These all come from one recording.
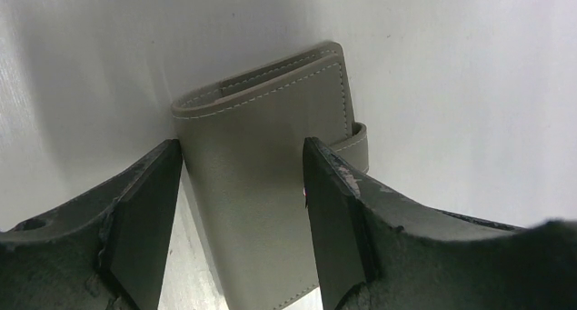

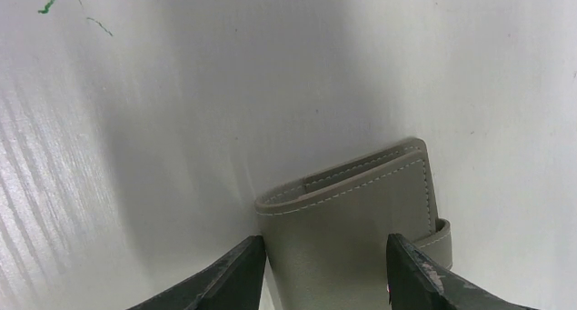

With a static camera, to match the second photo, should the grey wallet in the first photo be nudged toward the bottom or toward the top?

toward the bottom

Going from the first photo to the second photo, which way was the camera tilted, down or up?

up

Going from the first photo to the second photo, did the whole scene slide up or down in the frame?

down

